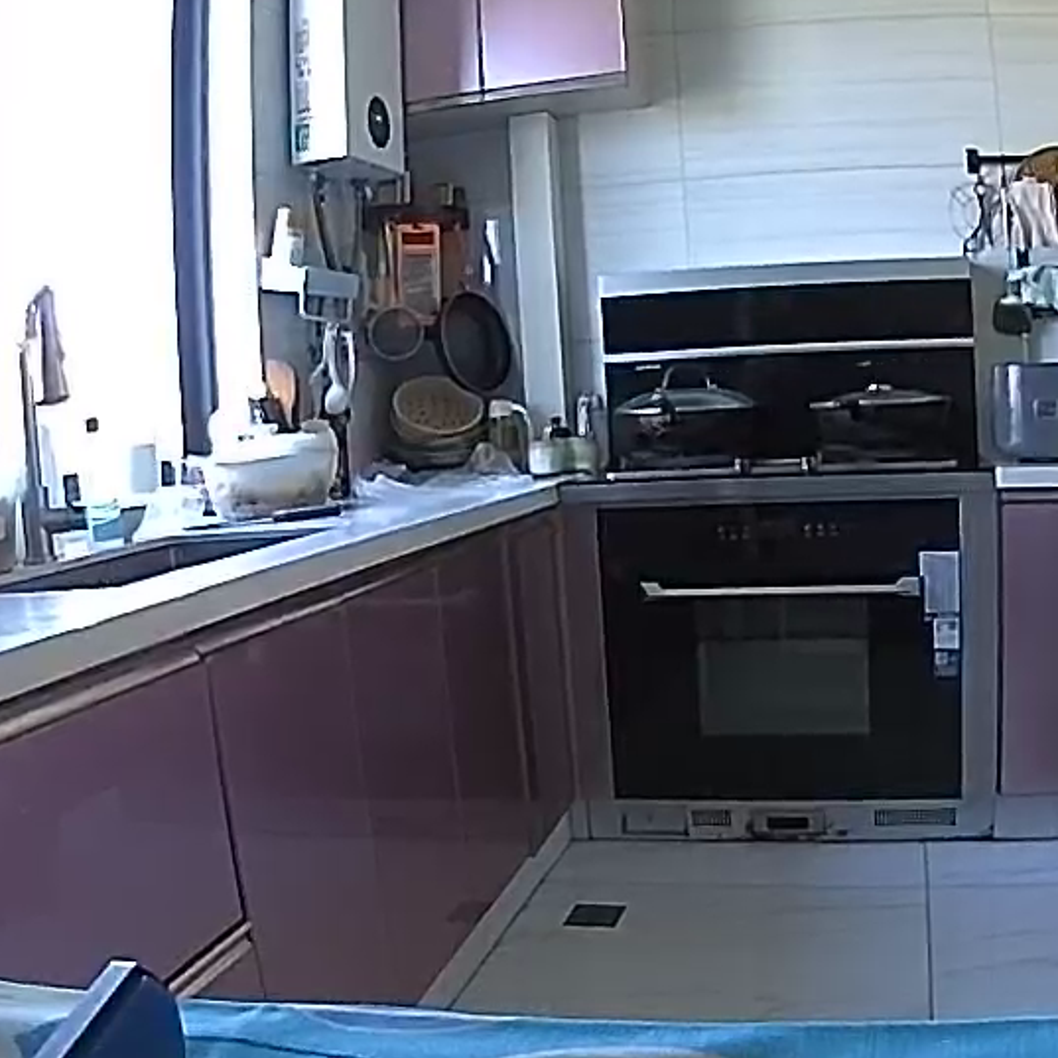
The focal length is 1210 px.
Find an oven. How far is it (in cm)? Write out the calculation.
Location: (783, 647)
Edge pixels: (574, 656), (993, 656)
Size in pixels = 993 − 574 = 419 px
Physical size ≈ 87.7 cm
Depth = focal length × physical size / size in pixels = 1210 × 87.7 / 419 = 253.3 cm
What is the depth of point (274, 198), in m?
2.372
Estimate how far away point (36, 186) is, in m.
1.832
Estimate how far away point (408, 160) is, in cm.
291.0
